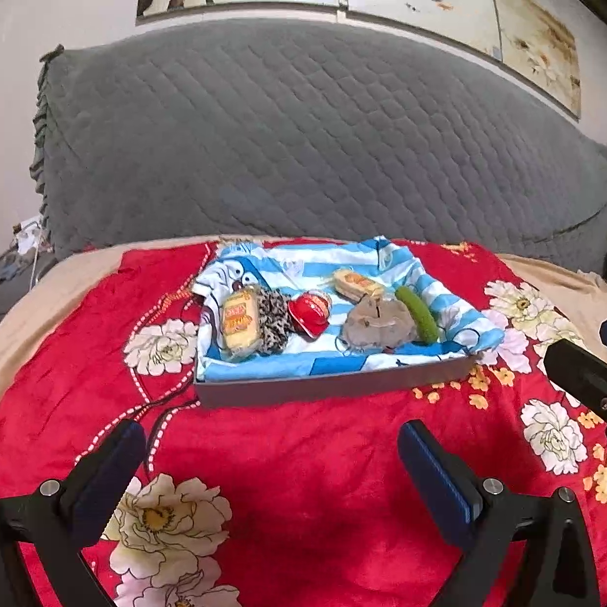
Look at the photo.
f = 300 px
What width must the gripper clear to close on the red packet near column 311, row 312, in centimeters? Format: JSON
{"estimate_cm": 4.6}
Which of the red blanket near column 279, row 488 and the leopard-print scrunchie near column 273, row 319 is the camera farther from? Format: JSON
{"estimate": "leopard-print scrunchie"}
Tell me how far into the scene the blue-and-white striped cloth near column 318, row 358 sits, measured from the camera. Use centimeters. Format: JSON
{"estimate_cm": 27.2}
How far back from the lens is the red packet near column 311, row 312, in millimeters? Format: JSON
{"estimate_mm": 338}
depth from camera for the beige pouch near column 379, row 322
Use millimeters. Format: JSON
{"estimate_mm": 324}
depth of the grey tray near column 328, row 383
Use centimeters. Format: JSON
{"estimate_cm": 27.4}
